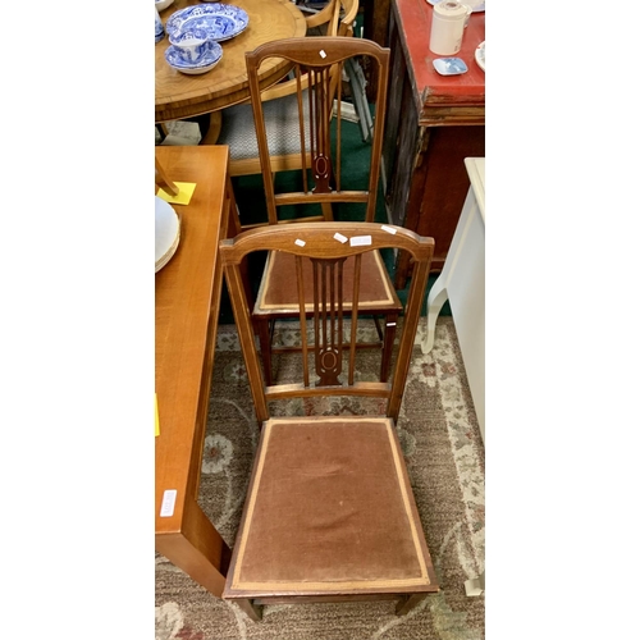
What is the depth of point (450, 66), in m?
1.337
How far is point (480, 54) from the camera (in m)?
1.332
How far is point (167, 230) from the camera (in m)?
0.971
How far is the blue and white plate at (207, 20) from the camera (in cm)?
171.1
